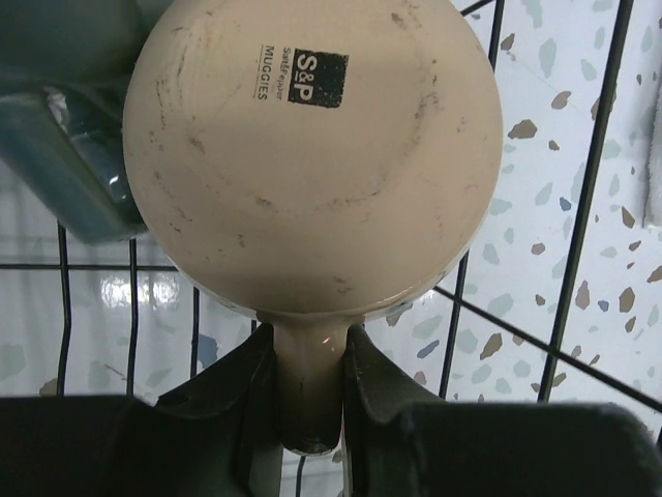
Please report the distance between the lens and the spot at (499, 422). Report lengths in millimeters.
32
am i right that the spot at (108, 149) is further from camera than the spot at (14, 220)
No
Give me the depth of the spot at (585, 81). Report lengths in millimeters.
233
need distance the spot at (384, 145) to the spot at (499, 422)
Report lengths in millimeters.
69
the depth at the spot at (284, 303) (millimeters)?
97
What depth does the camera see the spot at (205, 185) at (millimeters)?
90
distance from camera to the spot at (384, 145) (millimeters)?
90
